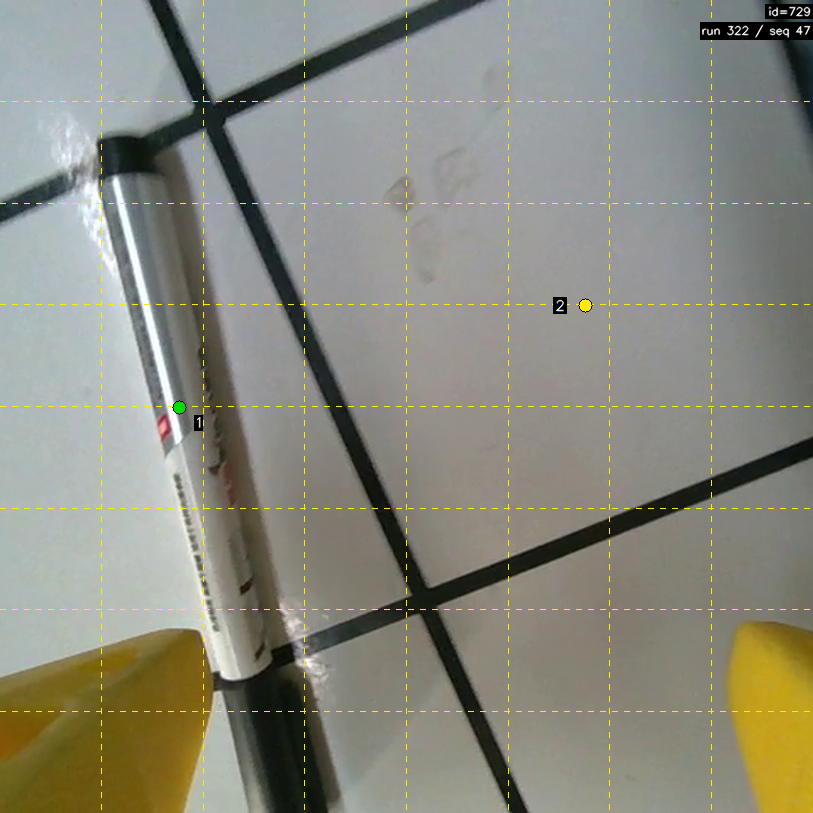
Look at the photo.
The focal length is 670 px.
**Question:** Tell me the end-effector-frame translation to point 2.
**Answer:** right by 2.3 cm, then up by 3.5 cm, then forward by 5.1 cm

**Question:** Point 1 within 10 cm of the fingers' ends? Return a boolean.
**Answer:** true

